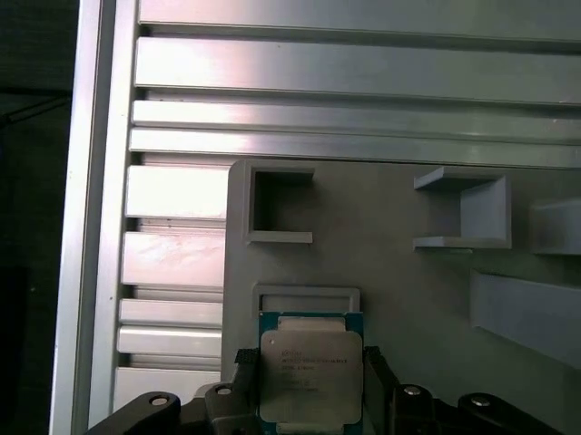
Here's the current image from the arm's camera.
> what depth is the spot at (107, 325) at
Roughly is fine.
21 cm
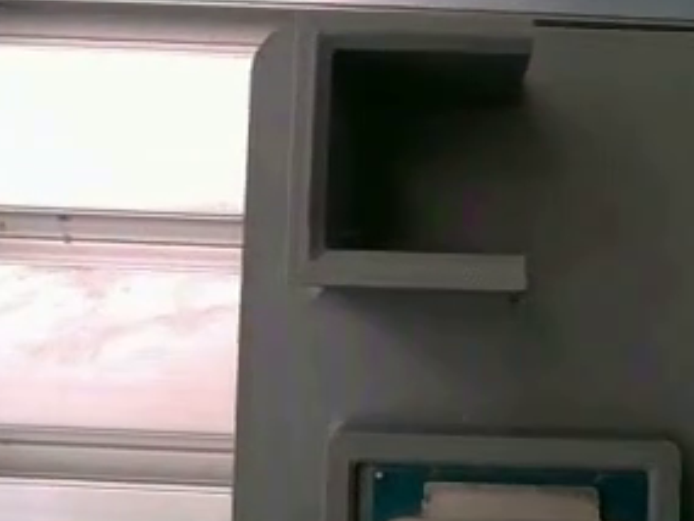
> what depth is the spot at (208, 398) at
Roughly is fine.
18 cm
